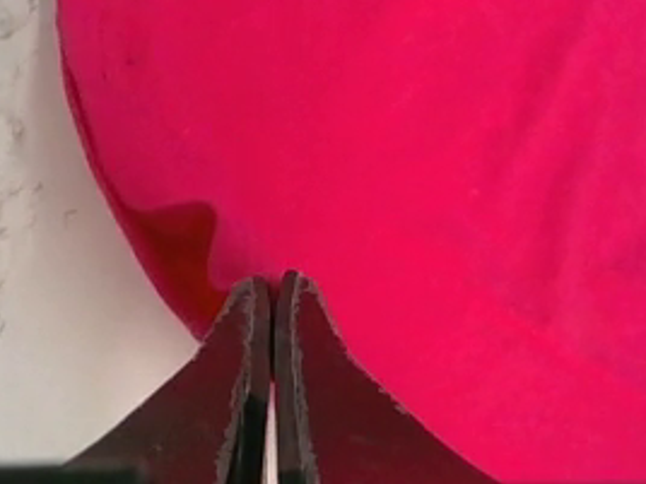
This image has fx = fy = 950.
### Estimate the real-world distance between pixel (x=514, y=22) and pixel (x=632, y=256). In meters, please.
0.109 meters

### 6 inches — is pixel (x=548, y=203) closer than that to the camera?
No

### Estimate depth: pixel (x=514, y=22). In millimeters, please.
315 millimeters

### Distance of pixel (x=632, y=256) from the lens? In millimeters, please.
367 millimeters

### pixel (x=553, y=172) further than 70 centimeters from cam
No

